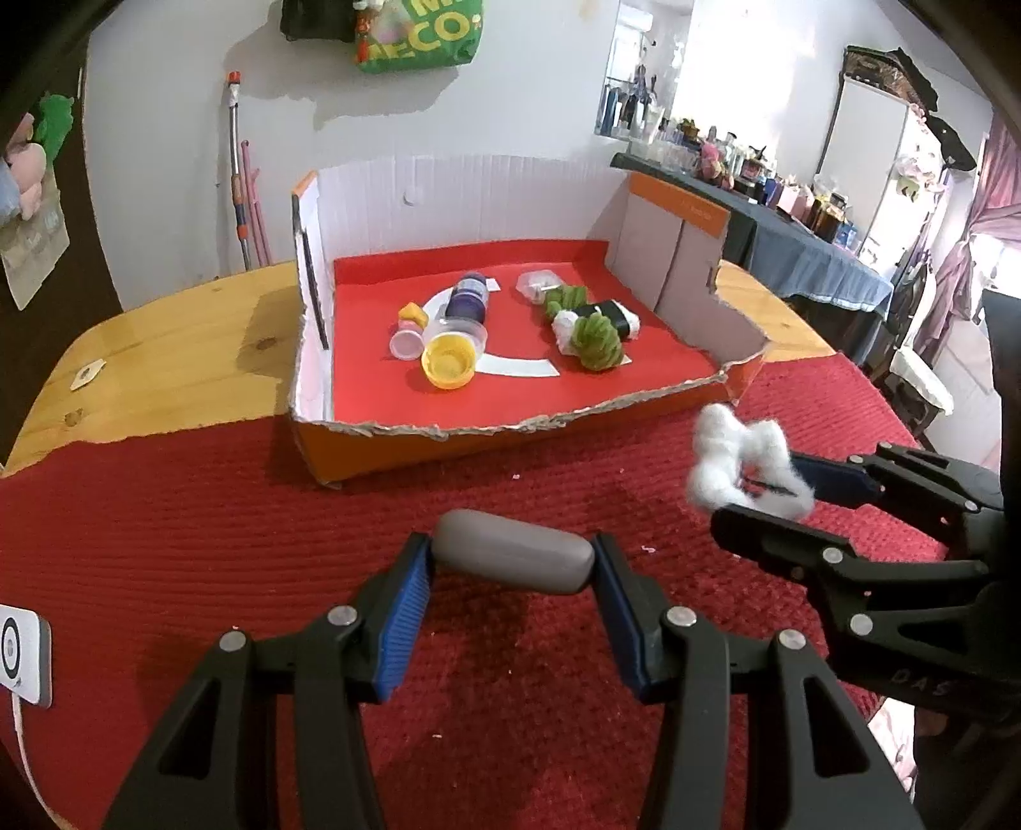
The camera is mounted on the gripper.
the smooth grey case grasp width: 18 mm
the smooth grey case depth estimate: 100 mm
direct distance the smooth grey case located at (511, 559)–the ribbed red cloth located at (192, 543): 162 mm
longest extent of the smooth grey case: 45 mm
